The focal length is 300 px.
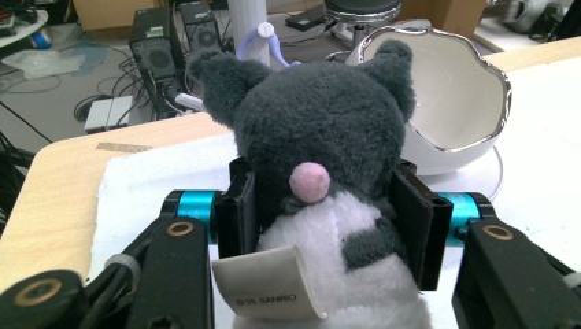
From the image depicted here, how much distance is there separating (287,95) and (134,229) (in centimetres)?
21.5

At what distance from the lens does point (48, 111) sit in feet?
5.009

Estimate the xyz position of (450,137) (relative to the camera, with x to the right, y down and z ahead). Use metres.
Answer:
(0.148, -0.024, 0.272)

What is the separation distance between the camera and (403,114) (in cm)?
9.5

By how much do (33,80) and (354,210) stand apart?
2320mm

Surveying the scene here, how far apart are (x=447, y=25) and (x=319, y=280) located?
2.284 metres

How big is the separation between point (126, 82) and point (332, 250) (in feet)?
6.387

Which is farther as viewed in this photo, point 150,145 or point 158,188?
point 150,145

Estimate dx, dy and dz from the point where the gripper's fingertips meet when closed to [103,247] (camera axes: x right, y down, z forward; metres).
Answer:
(-0.157, 0.059, 0.119)

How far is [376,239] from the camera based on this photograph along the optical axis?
76 millimetres

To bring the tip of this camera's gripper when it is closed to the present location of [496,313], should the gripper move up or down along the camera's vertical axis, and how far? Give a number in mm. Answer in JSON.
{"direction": "down", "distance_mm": 21}

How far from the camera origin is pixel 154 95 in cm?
137.7

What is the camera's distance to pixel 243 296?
0.226ft

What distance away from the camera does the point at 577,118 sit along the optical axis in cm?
34.3

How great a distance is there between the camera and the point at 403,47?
102 mm

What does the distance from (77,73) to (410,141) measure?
7.123 feet

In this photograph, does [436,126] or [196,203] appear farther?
[436,126]

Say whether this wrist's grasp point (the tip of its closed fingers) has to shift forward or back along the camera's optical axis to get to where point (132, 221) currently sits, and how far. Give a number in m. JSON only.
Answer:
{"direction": "forward", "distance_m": 0.136}

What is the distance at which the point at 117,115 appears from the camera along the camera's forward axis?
3.963 ft

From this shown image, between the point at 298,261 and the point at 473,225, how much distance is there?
43 millimetres

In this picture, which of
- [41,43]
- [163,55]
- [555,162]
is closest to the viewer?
[555,162]

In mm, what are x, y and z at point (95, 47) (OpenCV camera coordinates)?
(-1344, -806, 2037)

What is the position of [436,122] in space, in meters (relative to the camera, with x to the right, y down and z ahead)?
(0.139, -0.039, 0.279)

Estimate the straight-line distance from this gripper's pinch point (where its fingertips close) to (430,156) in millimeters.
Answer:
137

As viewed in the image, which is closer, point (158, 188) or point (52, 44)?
point (158, 188)

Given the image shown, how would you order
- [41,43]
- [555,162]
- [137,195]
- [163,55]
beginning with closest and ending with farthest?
[137,195]
[555,162]
[163,55]
[41,43]

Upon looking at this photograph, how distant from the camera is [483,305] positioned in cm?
6.5
